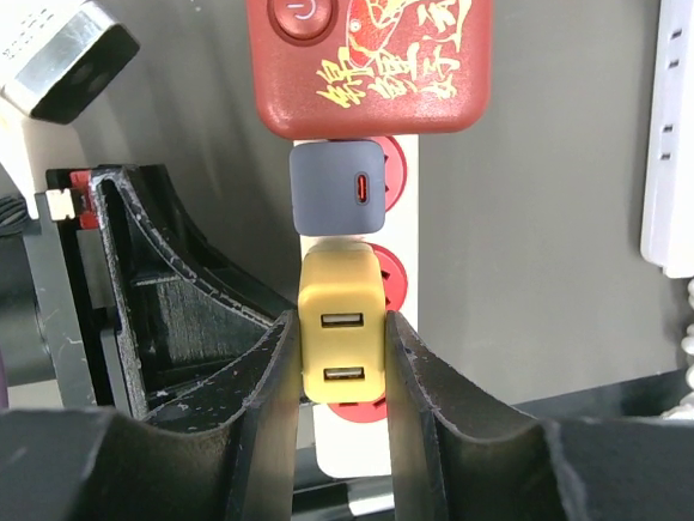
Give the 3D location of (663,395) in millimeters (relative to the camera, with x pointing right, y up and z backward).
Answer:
(183, -78, -265)

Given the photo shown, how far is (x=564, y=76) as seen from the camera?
0.750 feet

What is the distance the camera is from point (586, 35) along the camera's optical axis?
22.5 centimetres

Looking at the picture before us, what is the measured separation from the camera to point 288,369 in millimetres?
105

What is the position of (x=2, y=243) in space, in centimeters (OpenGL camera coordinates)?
(-11.7, 0.6, -16.0)

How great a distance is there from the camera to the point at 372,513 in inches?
11.04

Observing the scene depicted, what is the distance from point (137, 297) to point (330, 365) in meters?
0.071

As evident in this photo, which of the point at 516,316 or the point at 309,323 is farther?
the point at 516,316

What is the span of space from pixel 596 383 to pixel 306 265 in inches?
8.17

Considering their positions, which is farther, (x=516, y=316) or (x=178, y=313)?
(x=516, y=316)

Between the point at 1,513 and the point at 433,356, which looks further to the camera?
the point at 433,356

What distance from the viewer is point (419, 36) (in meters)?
0.102

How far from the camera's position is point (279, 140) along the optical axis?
235 millimetres

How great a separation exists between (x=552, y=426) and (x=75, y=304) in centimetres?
15.2

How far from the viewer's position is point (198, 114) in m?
0.232

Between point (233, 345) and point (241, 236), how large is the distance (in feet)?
0.278

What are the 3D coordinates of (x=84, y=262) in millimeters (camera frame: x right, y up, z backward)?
(-85, -1, -152)

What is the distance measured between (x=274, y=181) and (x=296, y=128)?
5.22 inches

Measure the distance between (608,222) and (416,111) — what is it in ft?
0.607

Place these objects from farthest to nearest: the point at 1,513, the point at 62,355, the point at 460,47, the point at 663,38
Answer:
the point at 663,38 > the point at 62,355 > the point at 460,47 > the point at 1,513

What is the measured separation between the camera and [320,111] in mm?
107

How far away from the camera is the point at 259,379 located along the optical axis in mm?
91

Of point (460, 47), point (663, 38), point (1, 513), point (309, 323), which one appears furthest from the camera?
point (663, 38)
